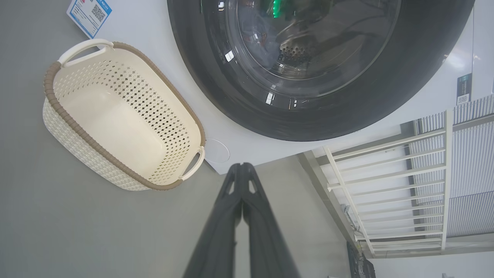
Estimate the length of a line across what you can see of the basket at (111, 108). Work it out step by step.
Real span: about 28.1 cm
Endpoints: (60, 57), (183, 180)
Apparent span = sqrt((183 - 60)^2 + (180 - 57)^2) = 174 px
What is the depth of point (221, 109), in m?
0.426
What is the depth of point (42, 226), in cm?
28.3
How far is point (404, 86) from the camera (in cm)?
31.3
